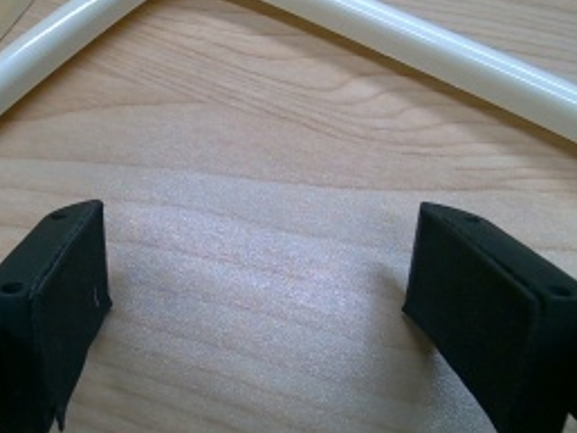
(1) Where along the depth axis is the point at x=218, y=346, counting from the camera, in centimeters?
Solution: 10.1 centimeters
(2) Where along the depth axis is the point at x=207, y=393, counting from the camera, in centimeters?
Solution: 9.6 centimeters
(3) Where along the depth axis is the point at x=533, y=205, counting from the camera, in centimeters?
Solution: 12.8 centimeters
(4) Where along the depth axis is the point at x=39, y=95, counting from the camera, in centimeters?
Solution: 12.5 centimeters
(5) Where along the depth axis is the point at x=151, y=344, counting from the camera, in centimeters?
Solution: 9.9 centimeters
(6) Where along the depth axis is the point at x=93, y=182, counting from the camera, in centimeters?
Solution: 11.5 centimeters
(7) Any idea how far the point at x=93, y=182 is from the point at x=39, y=95, in centimeters?
Solution: 3.4 centimeters
(8) Find the distance between the point at x=50, y=39 and the camera. Use centimeters.
Solution: 12.3 centimeters
